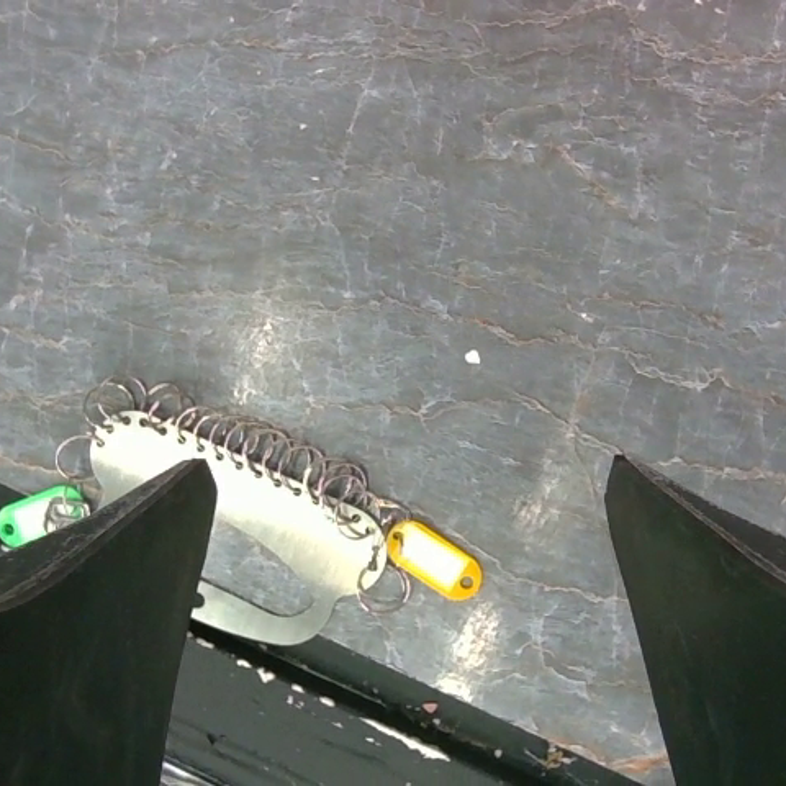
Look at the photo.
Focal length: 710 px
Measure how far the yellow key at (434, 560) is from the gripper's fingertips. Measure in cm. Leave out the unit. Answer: 18.9
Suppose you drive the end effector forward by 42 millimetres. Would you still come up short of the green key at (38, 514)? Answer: yes
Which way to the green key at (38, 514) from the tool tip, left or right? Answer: left
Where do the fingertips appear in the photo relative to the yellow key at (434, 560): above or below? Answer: above
